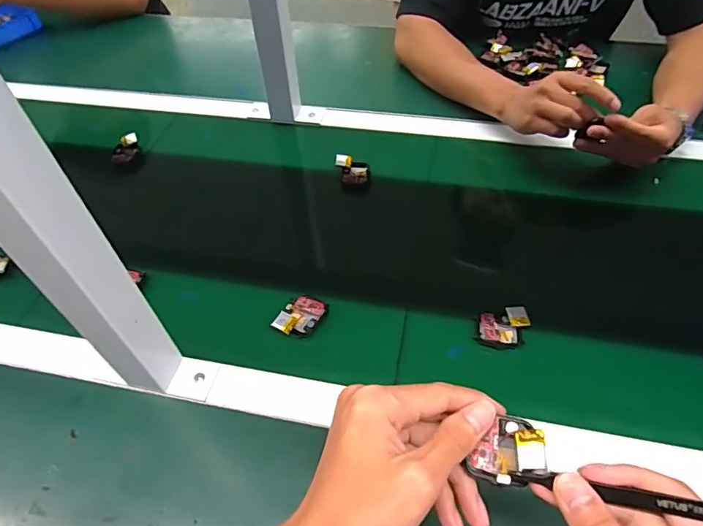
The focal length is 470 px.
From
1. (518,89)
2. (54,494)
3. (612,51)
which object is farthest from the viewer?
(612,51)

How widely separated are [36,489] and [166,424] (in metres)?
0.110

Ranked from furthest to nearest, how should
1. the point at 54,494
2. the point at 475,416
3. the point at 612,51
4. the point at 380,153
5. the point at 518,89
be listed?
the point at 612,51 → the point at 380,153 → the point at 518,89 → the point at 54,494 → the point at 475,416

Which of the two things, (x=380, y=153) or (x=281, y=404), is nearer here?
(x=281, y=404)

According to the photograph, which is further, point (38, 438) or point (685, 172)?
point (685, 172)

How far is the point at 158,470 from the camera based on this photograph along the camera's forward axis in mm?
411

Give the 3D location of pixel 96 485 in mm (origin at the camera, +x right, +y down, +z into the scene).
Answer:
(-213, 186, 405)

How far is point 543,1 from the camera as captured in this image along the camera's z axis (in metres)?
0.778

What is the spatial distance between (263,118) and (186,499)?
532 millimetres

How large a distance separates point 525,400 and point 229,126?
1.841ft

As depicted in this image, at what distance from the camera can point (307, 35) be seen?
0.913 m

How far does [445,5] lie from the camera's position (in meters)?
0.791

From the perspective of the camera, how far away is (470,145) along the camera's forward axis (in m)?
0.711

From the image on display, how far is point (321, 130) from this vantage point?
29.11 inches

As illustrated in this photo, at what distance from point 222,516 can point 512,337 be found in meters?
0.305

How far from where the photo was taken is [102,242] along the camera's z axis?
0.338 meters

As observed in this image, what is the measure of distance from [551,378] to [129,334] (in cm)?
38.2

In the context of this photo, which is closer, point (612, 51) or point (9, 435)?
point (9, 435)

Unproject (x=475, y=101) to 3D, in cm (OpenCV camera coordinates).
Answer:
(17.6, -23.1, 66.7)

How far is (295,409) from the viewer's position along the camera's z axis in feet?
1.445

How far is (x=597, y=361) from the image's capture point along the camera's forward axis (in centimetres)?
47.0

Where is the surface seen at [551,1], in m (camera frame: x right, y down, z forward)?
(0.334, -0.439, 0.777)

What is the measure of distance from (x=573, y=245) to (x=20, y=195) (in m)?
1.539
